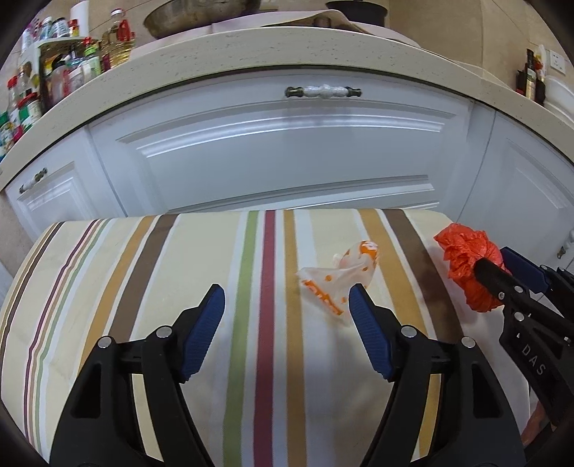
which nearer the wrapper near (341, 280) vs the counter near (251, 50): The wrapper.
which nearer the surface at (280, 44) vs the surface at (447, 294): The surface at (447, 294).
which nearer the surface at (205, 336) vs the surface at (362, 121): The surface at (205, 336).
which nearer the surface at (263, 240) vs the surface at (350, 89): The surface at (263, 240).
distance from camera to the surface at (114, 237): 9.3 inches.
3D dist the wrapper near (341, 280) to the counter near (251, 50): 11.5 inches.
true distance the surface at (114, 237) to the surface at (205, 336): 10.1 inches.
